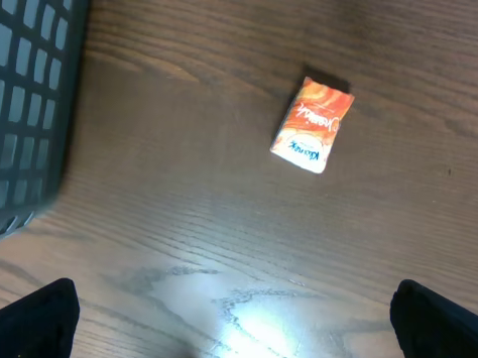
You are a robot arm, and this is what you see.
Is the separation between the packet and the tool tip below 0.1 metres? Write 1 for yes and 0 for no.

0

